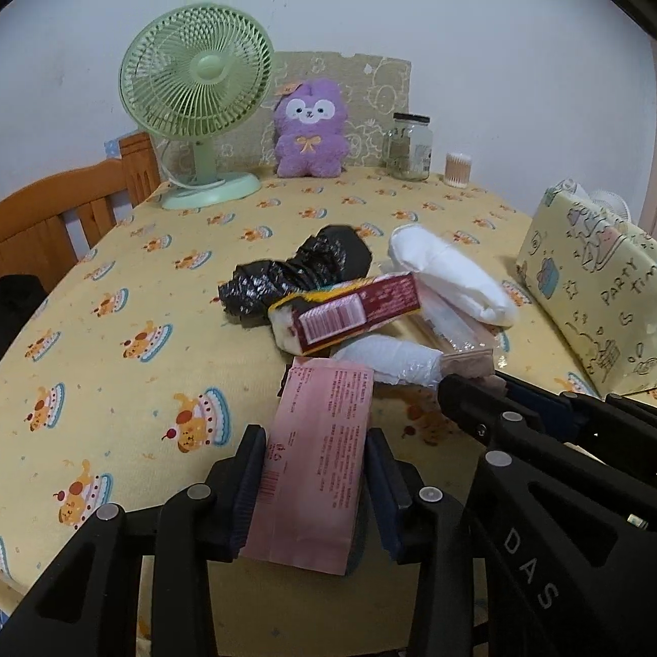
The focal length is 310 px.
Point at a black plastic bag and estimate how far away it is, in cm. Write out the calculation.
Pixel: (334, 256)
Endpoints: (221, 302), (365, 243)
Apparent size = sqrt((365 - 221)^2 + (302 - 243)^2) = 156 px
Real size: about 10.0 cm
Depth = focal length * real size / apparent size = 310 * 10.0 / 156 = 19.9 cm
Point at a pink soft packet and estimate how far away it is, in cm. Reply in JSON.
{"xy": [303, 521], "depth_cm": 9.7}
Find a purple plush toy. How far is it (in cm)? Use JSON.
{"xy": [309, 117], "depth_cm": 44.2}
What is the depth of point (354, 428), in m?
0.119
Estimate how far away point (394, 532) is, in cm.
6.7
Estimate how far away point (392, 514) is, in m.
0.071
